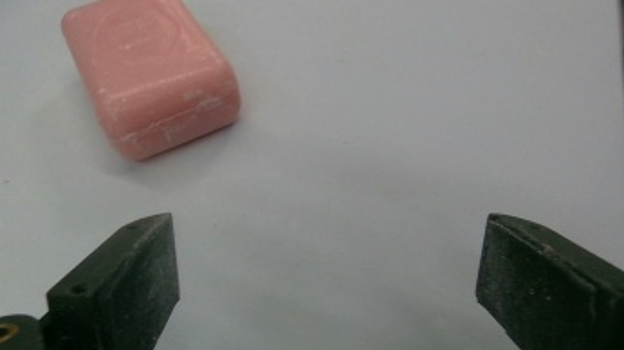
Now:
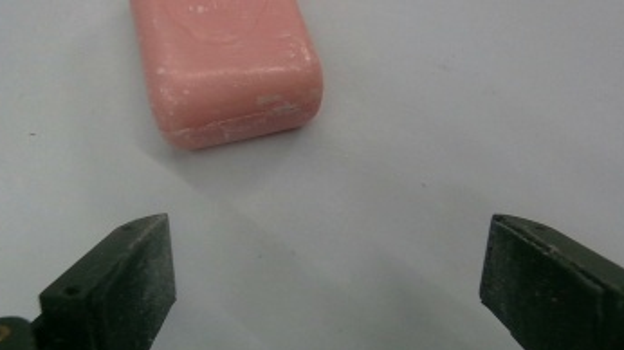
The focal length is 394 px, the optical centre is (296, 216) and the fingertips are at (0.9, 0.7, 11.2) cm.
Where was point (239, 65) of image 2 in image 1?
[164, 75]
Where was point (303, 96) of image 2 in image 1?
[221, 88]
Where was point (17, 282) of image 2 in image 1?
[3, 297]
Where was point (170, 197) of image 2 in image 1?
[132, 201]
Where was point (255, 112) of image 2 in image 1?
[185, 109]
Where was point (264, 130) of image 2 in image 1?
[200, 130]
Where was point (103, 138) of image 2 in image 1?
[67, 170]
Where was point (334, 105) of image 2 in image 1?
[256, 104]
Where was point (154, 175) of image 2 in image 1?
[115, 187]
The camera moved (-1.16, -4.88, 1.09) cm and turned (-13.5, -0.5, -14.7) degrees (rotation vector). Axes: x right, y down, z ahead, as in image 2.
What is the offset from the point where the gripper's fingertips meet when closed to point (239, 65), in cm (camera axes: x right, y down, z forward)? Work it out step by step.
Match in image 1: (164, 75)
Lens distortion: small
Without the rotation = (164, 75) rotated by (13.5, 0.5, 14.7) degrees = (208, -75)
Shift in y = -75 - 65 = -140 px
Pixels from centre = -75 - 216 = -291 px
Depth = (focal length × move down - pixels from centre × move ahead) / shift = (394 × (-4.88) - (-291) × 1.09) / (-140) = (-1922.72 - (-317.19)) / (-140) = -1605.53 / (-140) = 11.5 cm
Right of the camera = (x - centre x) × depth / focal length = (239 - 296) × 11.5 / 394 = -1.7 cm
Down from the camera = (y - centre y) × depth / focal length = (65 - 216) × 11.5 / 394 = -4.4 cm
From the fingertips = (right, down, depth) - fingertips = (-1.7, -4.4, 11.5) - (0.9, 0.7, 11.2) = (-2.6, -5.1, 0.3) cm
Would closing now pinch that exact spot? no
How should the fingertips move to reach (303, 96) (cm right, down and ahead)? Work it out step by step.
Match in image 1: (221, 88)
Lens distortion: small
Without the rotation = (221, 88) rotated by (13.5, 0.5, 14.7) degrees = (268, -41)
Shift in y = -41 - 96 = -137 px
Pixels from centre = -41 - 216 = -257 px
Depth = (focal length × move down - pixels from centre × move ahead) / shift = (394 × (-4.88) - (-257) × 1.09) / (-137) = (-1922.72 - (-280.13)) / (-137) = -1642.59 / (-137) = 12.0 cm
Right of the camera = (x - centre x) × depth / focal length = (303 - 296) × 12.0 / 394 = 0.2 cm
Down from the camera = (y - centre y) × depth / focal length = (96 - 216) × 12.0 / 394 = -3.7 cm
From the fingertips = (right, down, depth) - fingertips = (0.2, -3.7, 12.0) - (0.9, 0.7, 11.2) = (-0.7, -4.4, 0.8) cm
Would closing now pinch that exact spot? no
